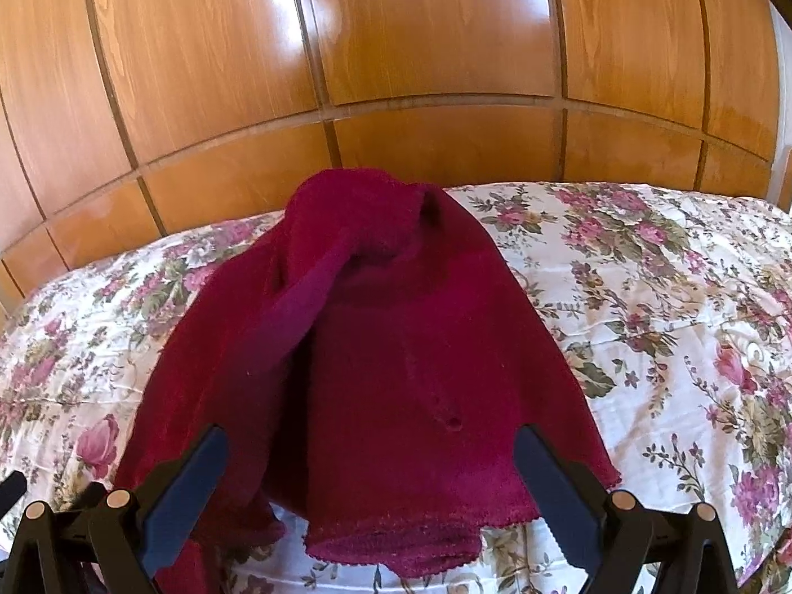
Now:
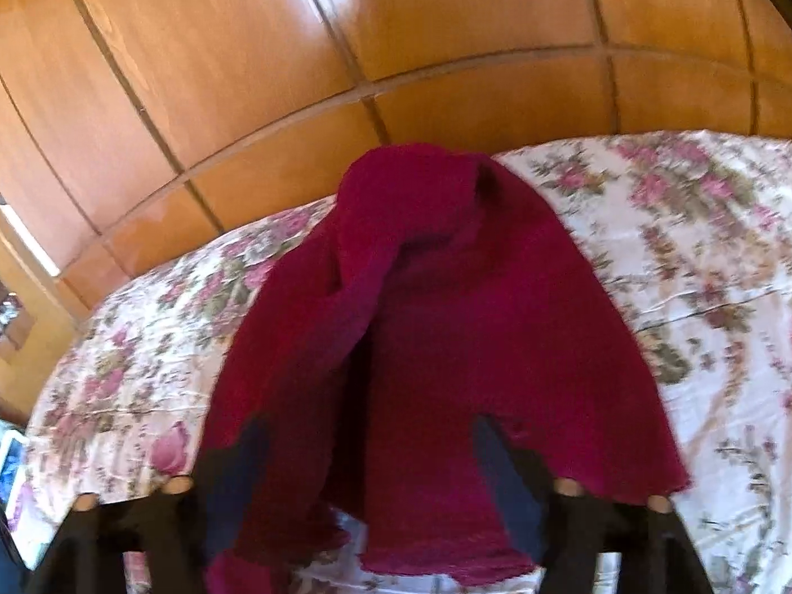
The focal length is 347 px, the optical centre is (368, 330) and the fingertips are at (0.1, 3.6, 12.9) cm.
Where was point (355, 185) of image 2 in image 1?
[305, 200]
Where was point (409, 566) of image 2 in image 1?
[353, 554]
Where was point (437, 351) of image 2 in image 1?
[377, 353]
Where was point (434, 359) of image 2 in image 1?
[374, 360]
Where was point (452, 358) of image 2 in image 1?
[391, 360]
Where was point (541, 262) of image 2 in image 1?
[478, 285]
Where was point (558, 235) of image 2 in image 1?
[496, 262]
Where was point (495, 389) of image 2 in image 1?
[432, 389]
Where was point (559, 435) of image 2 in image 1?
[492, 432]
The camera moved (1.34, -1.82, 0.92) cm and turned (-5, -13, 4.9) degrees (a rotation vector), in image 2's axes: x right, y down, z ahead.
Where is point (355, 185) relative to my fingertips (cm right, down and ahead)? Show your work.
Same point in image 1: (305, 200)
Lens distortion: too large to triangulate
Estimated depth ≈ 32.0 cm
Right of the camera ≈ -1.4 cm
Down from the camera ≈ -14.3 cm
From the fingertips = (right, down, depth) - fingertips = (-1.4, -14.3, 32.0) - (0.1, 3.6, 12.9) = (-1.5, -17.9, 19.1) cm
Is that point where the fingertips would close? no
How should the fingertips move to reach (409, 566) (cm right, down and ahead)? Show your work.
Same point in image 1: (353, 554)
Lens distortion: too large to triangulate
Estimated depth ≈ 12.0 cm
Right of the camera ≈ 1.7 cm
Down from the camera ≈ 9.8 cm
From the fingertips = (right, down, depth) - fingertips = (1.7, 9.8, 12.0) - (0.1, 3.6, 12.9) = (1.6, 6.2, -0.9) cm
Is that point where the fingertips would close? no
